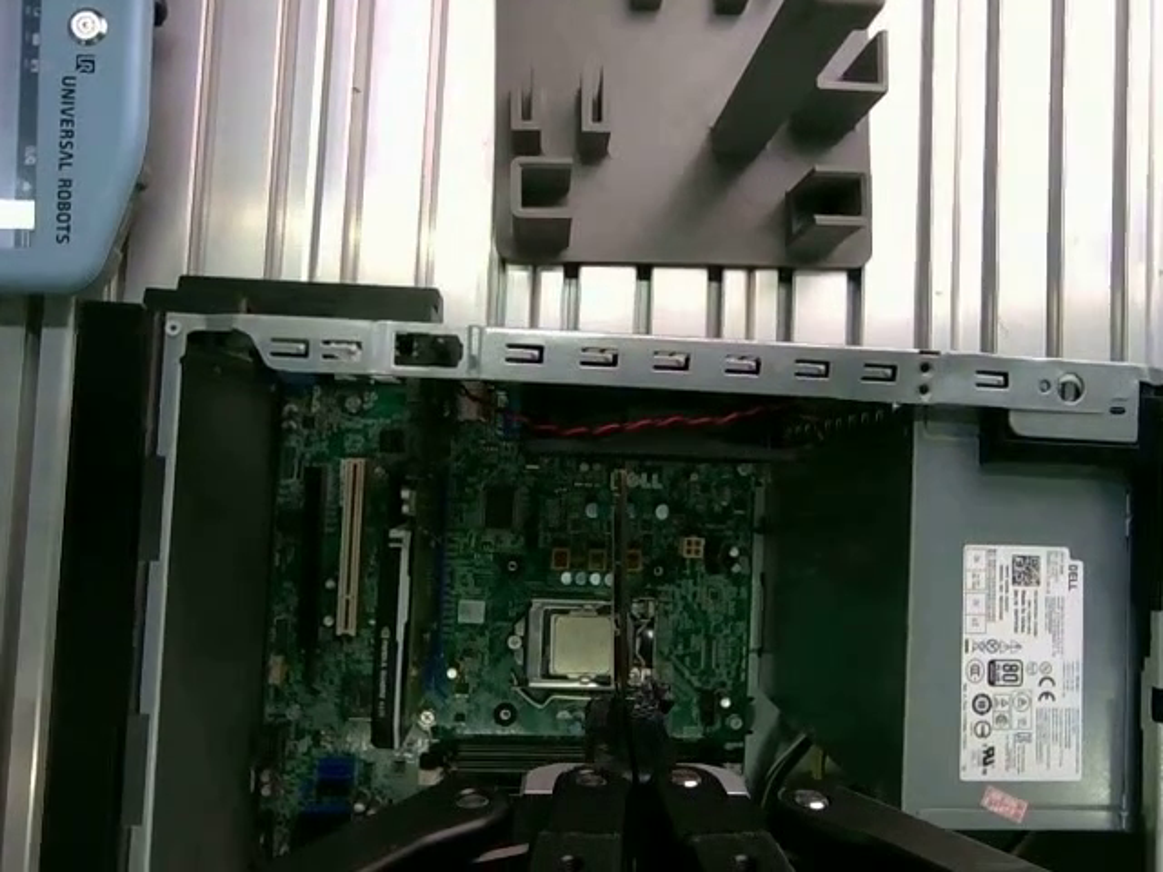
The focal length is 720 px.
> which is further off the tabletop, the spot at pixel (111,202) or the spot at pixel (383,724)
the spot at pixel (383,724)
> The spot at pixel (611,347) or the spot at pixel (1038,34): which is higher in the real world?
the spot at pixel (611,347)
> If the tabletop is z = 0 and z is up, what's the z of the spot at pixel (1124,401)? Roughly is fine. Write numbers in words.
one hundred seventy-one millimetres
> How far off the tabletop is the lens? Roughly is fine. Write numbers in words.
three hundred eighty-seven millimetres
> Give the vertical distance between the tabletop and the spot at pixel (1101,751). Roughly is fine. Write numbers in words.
one hundred sixty millimetres
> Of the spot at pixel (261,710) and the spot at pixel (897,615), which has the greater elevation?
the spot at pixel (897,615)
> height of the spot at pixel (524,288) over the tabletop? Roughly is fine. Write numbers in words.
zero millimetres
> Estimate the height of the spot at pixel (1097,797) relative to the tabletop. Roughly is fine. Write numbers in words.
one hundred sixty millimetres
